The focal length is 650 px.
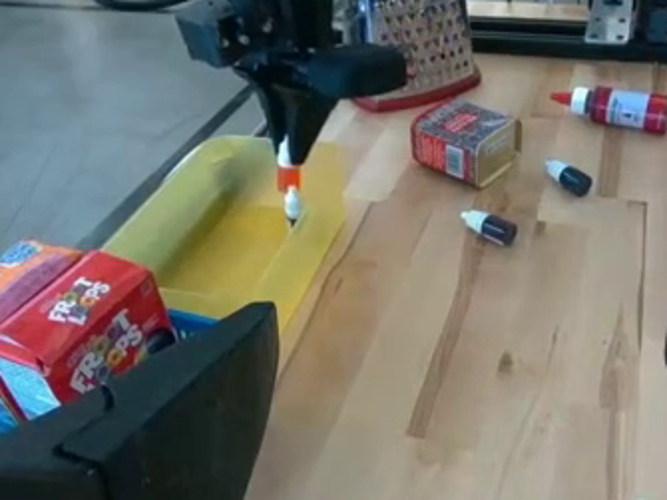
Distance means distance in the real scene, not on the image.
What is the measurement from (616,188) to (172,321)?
318 mm

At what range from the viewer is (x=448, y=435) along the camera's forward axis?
350 millimetres

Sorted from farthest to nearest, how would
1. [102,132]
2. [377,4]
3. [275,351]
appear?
[102,132] > [377,4] > [275,351]

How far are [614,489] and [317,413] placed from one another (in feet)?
0.538

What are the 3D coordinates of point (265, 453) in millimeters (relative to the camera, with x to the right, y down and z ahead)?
(-36, 111, 367)

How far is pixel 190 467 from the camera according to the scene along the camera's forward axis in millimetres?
79

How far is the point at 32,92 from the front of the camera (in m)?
2.443

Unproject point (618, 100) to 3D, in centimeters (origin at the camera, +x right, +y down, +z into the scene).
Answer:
(23.2, -12.2, 49.6)

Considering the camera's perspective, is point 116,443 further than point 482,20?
No

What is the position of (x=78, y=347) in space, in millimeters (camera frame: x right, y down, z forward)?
(-110, 42, 299)

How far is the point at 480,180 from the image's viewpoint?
1.572 ft

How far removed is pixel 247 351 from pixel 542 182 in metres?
0.418

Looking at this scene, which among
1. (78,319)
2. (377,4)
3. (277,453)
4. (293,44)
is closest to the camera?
(78,319)

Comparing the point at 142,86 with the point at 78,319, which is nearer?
the point at 78,319

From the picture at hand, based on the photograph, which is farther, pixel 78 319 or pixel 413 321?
pixel 413 321

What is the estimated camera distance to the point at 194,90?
2258 millimetres

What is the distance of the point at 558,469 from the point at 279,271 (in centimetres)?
20.6

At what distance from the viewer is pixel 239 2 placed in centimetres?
38.8

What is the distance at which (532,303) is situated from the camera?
397 millimetres

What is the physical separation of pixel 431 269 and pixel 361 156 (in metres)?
0.143

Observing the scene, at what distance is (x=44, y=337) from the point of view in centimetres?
29.5

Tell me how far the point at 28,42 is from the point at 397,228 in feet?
9.070

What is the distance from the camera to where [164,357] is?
0.088 m
